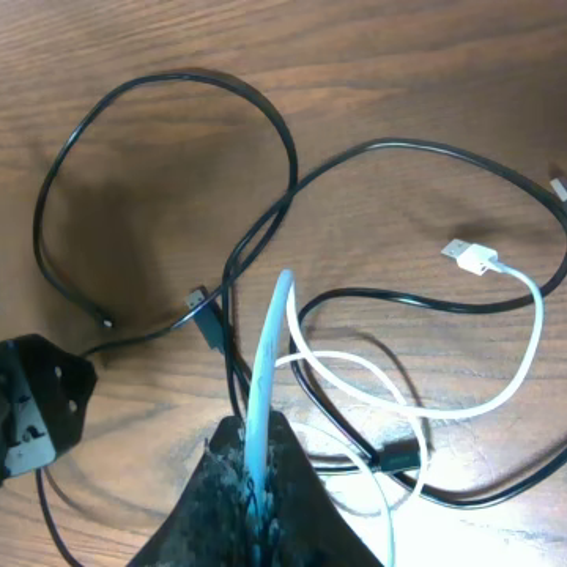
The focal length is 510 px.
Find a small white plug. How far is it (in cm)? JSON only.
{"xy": [474, 257], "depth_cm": 27.4}
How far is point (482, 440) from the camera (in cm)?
26.7
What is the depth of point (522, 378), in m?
0.26
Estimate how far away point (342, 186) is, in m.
0.31
